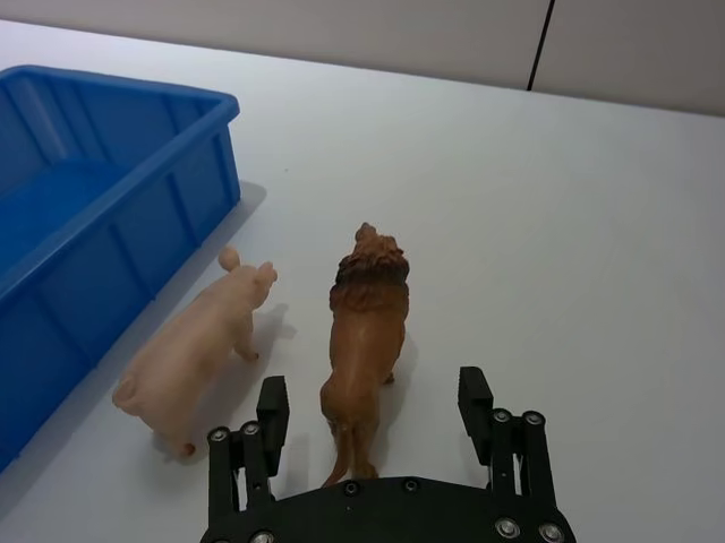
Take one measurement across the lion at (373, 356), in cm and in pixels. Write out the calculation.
Physical size ≈ 2.8 cm
Opposite edges: (329, 352), (398, 359)
Size in the image = √((398 - 329)² + (359 - 352)²) = 69 px
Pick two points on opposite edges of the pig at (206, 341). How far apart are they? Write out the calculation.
Physical size ≈ 8.4 cm
Opposite edges: (148, 427), (257, 266)
Size in the image = √((257 - 148)² + (427 - 266)²) = 194 px
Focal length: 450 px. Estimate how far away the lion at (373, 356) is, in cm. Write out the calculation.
Distance = focal length × physical size / size in the image = 450 × 2.8 / 69 = 18.3 cm
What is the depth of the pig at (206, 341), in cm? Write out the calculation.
Distance = focal length × physical size / size in the image = 450 × 8.4 / 194 = 19.5 cm
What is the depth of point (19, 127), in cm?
31.6
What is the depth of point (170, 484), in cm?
18.3
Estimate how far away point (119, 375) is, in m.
0.218
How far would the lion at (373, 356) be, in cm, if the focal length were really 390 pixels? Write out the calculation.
Distance = focal length × physical size / size in the image = 390 × 2.8 / 69 = 15.8 cm
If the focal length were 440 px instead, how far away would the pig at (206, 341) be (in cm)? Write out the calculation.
Distance = focal length × physical size / size in the image = 440 × 8.4 / 194 = 19.1 cm
